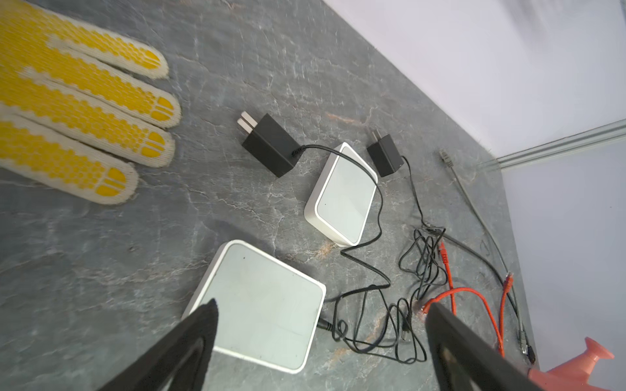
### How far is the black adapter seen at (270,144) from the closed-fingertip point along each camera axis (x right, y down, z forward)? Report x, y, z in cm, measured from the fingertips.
(-4.1, -9.2, 10.6)

